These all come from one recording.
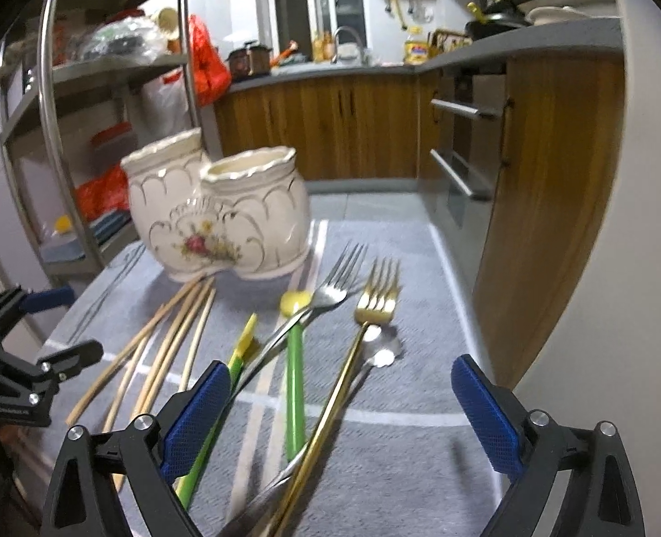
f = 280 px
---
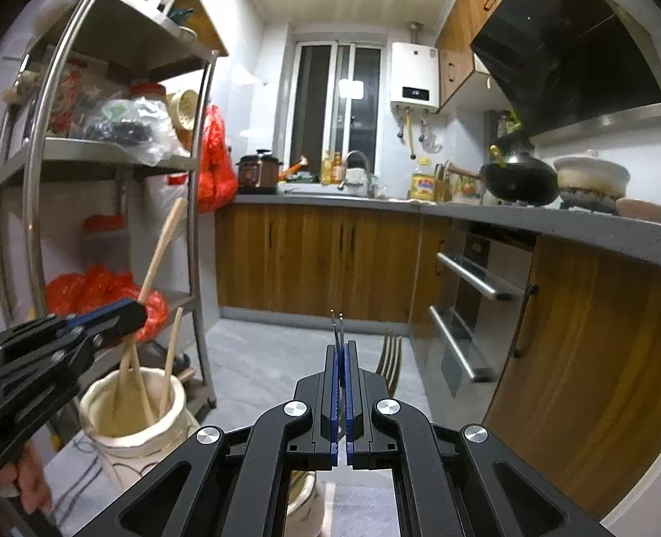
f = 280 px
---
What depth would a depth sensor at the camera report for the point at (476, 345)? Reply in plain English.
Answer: That's 65.7 cm.
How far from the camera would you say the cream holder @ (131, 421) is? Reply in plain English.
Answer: Around 15.1 cm.
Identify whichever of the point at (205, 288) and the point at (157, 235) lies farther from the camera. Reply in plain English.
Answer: I'd go with the point at (205, 288).
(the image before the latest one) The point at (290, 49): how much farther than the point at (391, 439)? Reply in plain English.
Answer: 156.7 cm, approximately.
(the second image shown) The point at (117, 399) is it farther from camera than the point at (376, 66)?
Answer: No.
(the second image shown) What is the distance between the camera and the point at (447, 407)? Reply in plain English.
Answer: Roughly 78.0 cm.
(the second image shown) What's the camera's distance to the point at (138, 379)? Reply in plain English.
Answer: Around 16.3 cm.
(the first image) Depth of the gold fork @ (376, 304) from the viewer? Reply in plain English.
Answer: I'd say 20.0 cm.
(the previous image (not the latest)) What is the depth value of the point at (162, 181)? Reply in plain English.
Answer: I'd estimate 19.1 cm.
